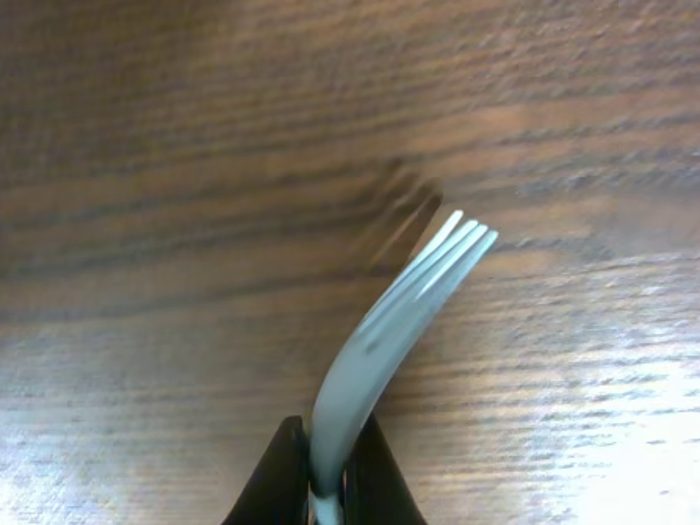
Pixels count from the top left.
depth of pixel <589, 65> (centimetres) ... 8.5
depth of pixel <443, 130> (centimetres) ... 8.9
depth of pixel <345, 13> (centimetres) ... 8.7
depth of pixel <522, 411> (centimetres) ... 9.5
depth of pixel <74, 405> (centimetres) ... 10.5
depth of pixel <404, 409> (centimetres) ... 9.7
